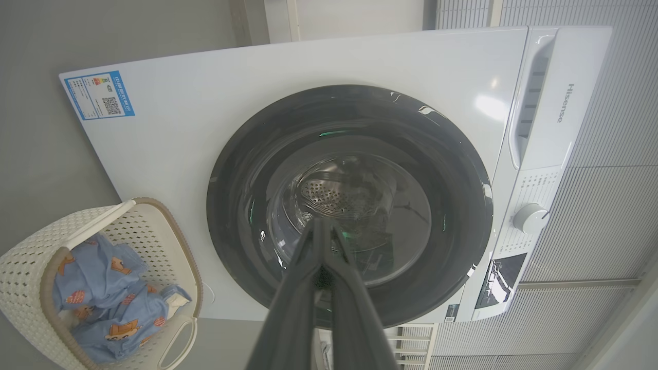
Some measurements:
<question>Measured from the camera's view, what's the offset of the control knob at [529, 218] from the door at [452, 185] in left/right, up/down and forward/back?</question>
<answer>15.9 centimeters to the right, 5.4 centimeters down and 4.6 centimeters forward</answer>
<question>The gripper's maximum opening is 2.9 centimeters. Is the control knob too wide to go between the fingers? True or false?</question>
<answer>True</answer>
